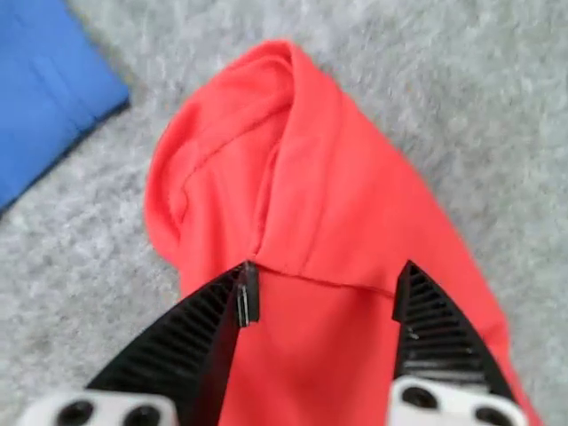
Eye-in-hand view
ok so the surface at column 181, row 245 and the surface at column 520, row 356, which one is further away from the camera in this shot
The surface at column 520, row 356
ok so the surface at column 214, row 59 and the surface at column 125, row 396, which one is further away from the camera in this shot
The surface at column 214, row 59
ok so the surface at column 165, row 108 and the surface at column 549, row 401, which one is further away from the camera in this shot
The surface at column 549, row 401
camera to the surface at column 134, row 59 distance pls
12.8 centimetres
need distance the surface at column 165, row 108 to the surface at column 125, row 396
8.9 centimetres
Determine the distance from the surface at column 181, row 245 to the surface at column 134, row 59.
6.2 centimetres
